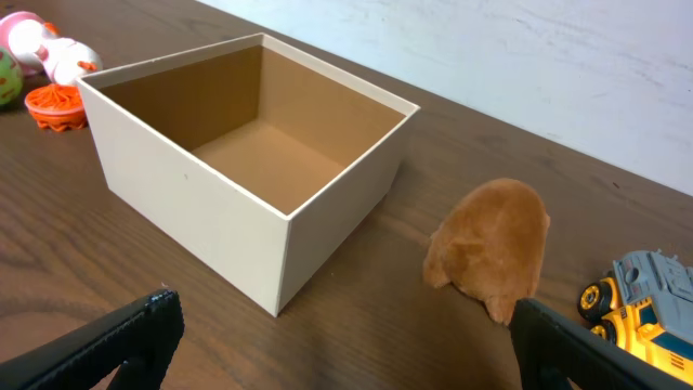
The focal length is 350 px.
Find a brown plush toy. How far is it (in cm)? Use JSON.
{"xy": [484, 256], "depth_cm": 25.5}
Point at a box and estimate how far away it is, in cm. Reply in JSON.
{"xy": [251, 140], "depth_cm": 38.8}
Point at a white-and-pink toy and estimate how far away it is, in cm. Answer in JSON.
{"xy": [51, 53], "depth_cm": 36.6}
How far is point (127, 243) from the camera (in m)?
0.27
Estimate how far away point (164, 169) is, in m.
0.23
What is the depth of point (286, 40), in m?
0.63
